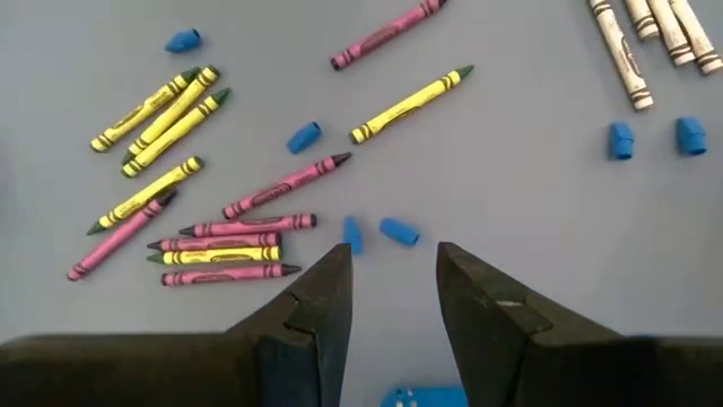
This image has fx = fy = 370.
> Suppose the image is mirrored so that its left and right trade places. Is the yellow crayon at (102, 143) then on the right or left side?
Right.
> Drawing a vertical line through the pink crayon at (318, 170), how many of the yellow crayon at (102, 143) and the pink crayon at (318, 170) lie strictly to its left in the picture: one or none?
One.
